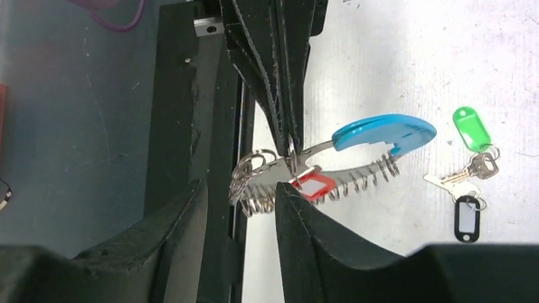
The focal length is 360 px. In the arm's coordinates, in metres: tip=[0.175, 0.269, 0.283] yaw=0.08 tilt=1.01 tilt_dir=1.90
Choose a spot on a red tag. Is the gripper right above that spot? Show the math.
Red tag: pixel (312, 184)
Going straight down, the gripper lands at: (333, 182)
Gap right in the picture ≈ 0.017 m (as if seen from straight overhead; perspective puts the point's pixel left of the landing spot)
Gap up in the picture ≈ 0.001 m
Picture right, in the arm's axes = (cos(yaw), sin(yaw)) = (cos(0.08), sin(0.08)) = (0.997, 0.080)
Picture up, in the arm's axes = (-sin(yaw), cos(yaw)) = (-0.080, 0.997)
Move = gap right × picture right + gap up × picture up = 0.017 × (0.997, 0.080) + 0.001 × (-0.080, 0.997) = (0.017, 0.002) m
New position = tip + move = (0.175, 0.269) + (0.017, 0.002) = (0.192, 0.271) m
Distance to move = √(0.017² + 0.002²) = 0.017 m
Lined up (within 0.02 m)? 0.017 < 0.02, so yes
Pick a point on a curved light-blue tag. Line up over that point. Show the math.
Curved light-blue tag: pixel (384, 133)
Going straight down, the gripper lands at: (333, 182)
Gap right in the picture ≈ 0.056 m
Gap up in the picture ≈ 0.029 m
Picture right, in the arm's axes = (cos(yaw), sin(yaw)) = (cos(0.08), sin(0.08)) = (0.997, 0.080)
Picture up, in the arm's axes = (-sin(yaw), cos(yaw)) = (-0.080, 0.997)
Move = gap right × picture right + gap up × picture up = 0.056 × (0.997, 0.080) + 0.029 × (-0.080, 0.997) = (0.054, 0.033) m
New position = tip + move = (0.175, 0.269) + (0.054, 0.033) = (0.229, 0.302) m
Distance to move = √(0.054² + 0.033²) = 0.063 m
Lined up already (within 0.02 m)? 0.063 ≥ 0.02, so no
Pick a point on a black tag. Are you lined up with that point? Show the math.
Black tag: pixel (468, 216)
Going straight down, the gripper lands at: (333, 182)
Gap right in the picture ≈ 0.135 m
Gap up in the picture ≈ -0.034 m
Picture right, in the arm's axes = (cos(yaw), sin(yaw)) = (cos(0.08), sin(0.08)) = (0.997, 0.080)
Picture up, in the arm's axes = (-sin(yaw), cos(yaw)) = (-0.080, 0.997)
Move = gap right × picture right + gap up × picture up = 0.135 × (0.997, 0.080) + (-0.034) × (-0.080, 0.997) = (0.137, -0.023) m
New position = tip + move = (0.175, 0.269) + (0.137, -0.023) = (0.312, 0.246) m
Distance to move = √(0.137² + (-0.023)²) = 0.139 m
Lined up (within 0.02 m)? 0.139 ≥ 0.02, so no
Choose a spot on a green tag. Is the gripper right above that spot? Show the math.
Green tag: pixel (473, 127)
Going straight down, the gripper lands at: (333, 182)
Gap right in the picture ≈ 0.143 m
Gap up in the picture ≈ 0.056 m
Picture right, in the arm's axes = (cos(yaw), sin(yaw)) = (cos(0.08), sin(0.08)) = (0.997, 0.080)
Picture up, in the arm's axes = (-sin(yaw), cos(yaw)) = (-0.080, 0.997)
Move = gap right × picture right + gap up × picture up = 0.143 × (0.997, 0.080) + 0.056 × (-0.080, 0.997) = (0.138, 0.067) m
New position = tip + move = (0.175, 0.269) + (0.138, 0.067) = (0.313, 0.336) m
Distance to move = √(0.138² + 0.067²) = 0.153 m
Lined up (within 0.02 m)? 0.153 ≥ 0.02, so no
